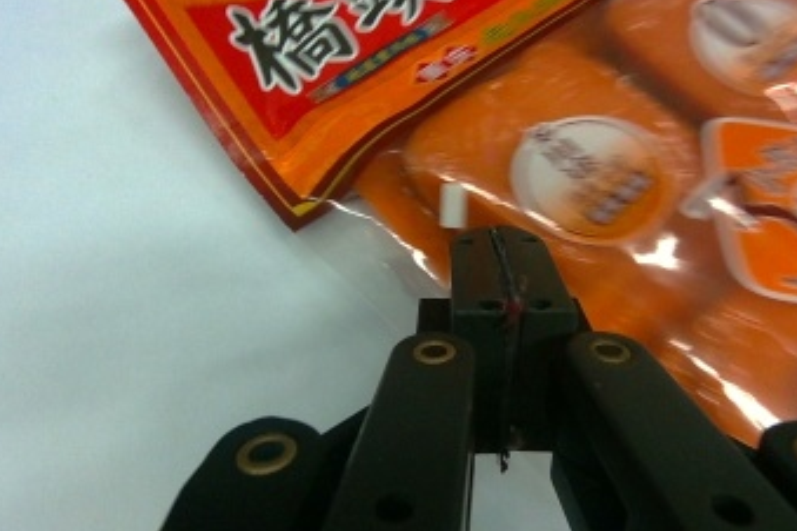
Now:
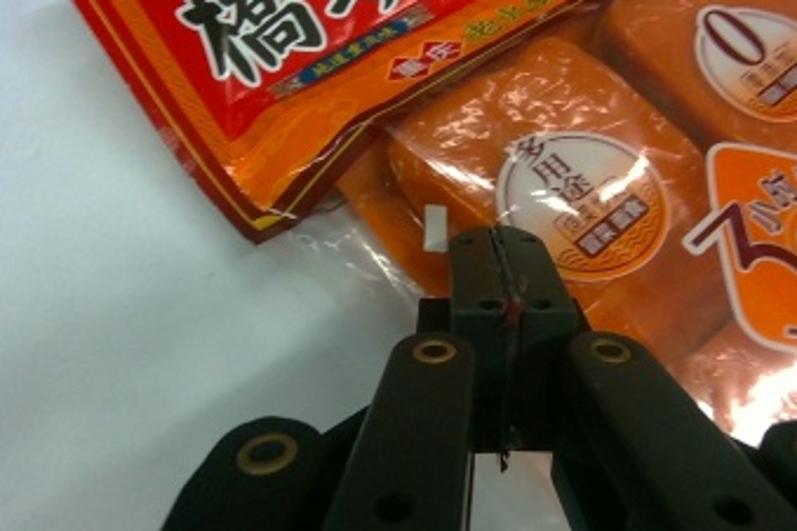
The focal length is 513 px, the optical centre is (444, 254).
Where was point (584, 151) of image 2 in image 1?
moved
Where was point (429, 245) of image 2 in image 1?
moved
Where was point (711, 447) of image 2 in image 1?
on the gripper
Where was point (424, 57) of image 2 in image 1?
moved
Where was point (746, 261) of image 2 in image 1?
moved
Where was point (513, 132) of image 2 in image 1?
moved
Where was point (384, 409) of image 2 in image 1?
on the gripper
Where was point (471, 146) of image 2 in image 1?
moved
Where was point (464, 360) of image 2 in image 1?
on the gripper
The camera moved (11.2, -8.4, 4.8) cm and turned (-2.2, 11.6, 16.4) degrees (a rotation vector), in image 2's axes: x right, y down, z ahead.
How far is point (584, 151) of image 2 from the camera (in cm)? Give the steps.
In image 1: it moved, so can't triangulate
Estimated depth ≈ 9.9 cm
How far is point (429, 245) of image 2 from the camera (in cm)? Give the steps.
In image 1: it moved, so can't triangulate
Estimated depth ≈ 9.7 cm
